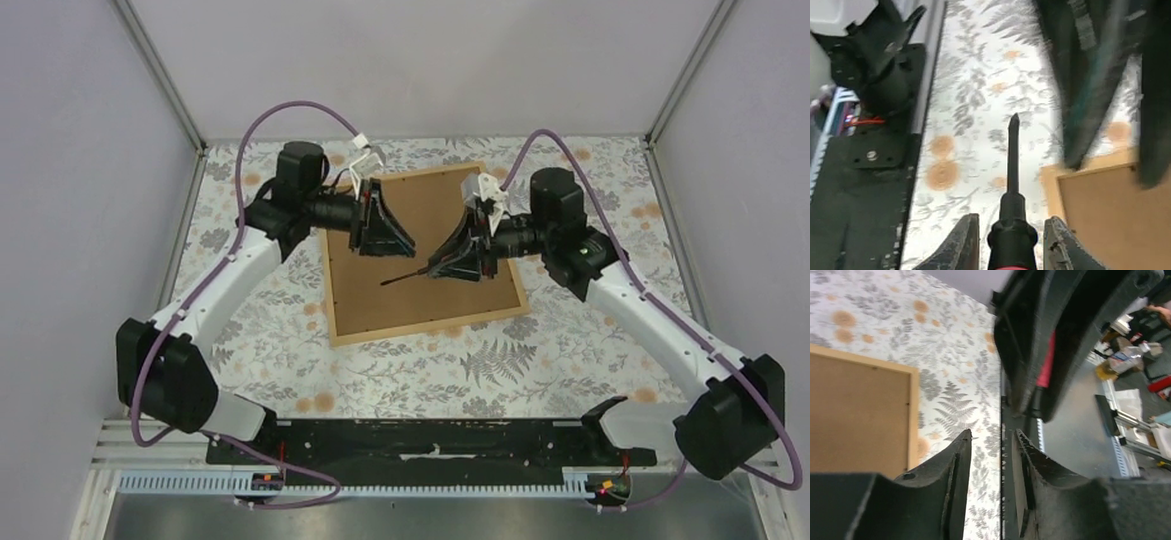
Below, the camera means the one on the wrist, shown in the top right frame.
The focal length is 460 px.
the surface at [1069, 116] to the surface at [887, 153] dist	15.9 in.
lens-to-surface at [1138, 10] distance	5.3 in.
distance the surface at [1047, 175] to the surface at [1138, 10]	13.7 in.
